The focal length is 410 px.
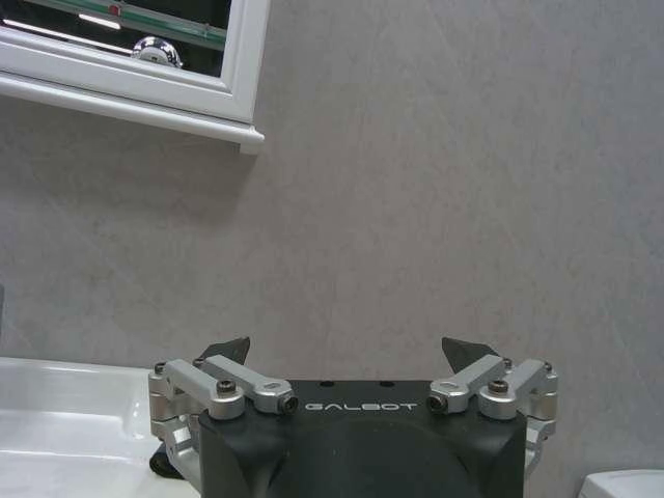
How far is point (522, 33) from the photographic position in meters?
0.706

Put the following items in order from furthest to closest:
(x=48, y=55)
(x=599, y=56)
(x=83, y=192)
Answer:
(x=599, y=56) → (x=83, y=192) → (x=48, y=55)

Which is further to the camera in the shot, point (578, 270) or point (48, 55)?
point (578, 270)

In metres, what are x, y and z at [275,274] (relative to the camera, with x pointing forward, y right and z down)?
(0.666, -0.081, 0.038)

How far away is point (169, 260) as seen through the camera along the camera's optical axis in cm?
62.7

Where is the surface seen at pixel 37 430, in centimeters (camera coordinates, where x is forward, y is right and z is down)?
(54.1, -38.9, 24.3)

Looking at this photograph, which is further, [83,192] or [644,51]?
[644,51]

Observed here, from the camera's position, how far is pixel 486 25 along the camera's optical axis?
69.1 centimetres

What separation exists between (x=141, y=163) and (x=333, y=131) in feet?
0.992

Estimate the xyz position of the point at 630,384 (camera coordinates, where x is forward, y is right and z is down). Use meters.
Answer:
(0.821, 0.635, 0.276)

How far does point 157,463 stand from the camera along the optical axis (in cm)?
50.1

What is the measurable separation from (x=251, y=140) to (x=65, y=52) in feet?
0.772

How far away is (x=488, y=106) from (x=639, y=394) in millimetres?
680

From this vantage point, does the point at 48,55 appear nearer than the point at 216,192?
Yes

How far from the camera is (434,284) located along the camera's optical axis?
2.362 feet

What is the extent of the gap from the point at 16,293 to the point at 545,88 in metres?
0.938

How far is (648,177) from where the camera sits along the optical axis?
0.787 meters

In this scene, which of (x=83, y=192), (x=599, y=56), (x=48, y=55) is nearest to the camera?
(x=48, y=55)

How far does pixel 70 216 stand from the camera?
589 mm

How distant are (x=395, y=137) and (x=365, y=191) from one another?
10.5 cm

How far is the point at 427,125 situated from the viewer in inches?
27.09

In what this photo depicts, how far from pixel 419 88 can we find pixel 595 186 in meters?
0.400

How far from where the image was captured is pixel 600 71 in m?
0.745
